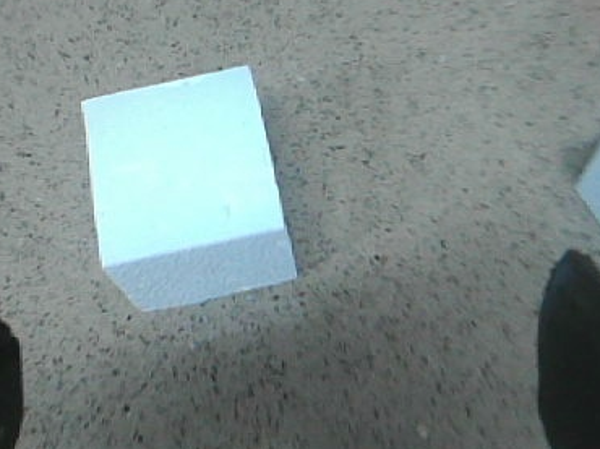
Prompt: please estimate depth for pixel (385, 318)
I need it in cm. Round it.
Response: Approx. 30 cm

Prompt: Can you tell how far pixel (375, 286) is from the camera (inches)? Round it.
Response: Approx. 12 in

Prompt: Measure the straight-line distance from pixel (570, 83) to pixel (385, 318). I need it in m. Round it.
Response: Approx. 0.13 m

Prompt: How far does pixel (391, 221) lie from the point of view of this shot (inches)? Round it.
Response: Approx. 12 in

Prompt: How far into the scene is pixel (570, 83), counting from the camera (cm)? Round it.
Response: Approx. 33 cm

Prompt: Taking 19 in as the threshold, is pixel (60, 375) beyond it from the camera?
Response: No

